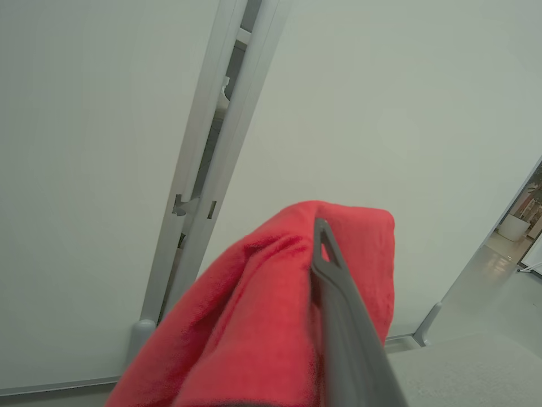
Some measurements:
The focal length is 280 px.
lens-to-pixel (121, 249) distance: 46 centimetres
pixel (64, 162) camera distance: 38 centimetres
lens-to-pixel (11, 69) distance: 32 centimetres
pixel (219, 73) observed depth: 39 centimetres
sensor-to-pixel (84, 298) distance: 48 centimetres
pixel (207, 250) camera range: 52 centimetres
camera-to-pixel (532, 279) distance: 247 centimetres
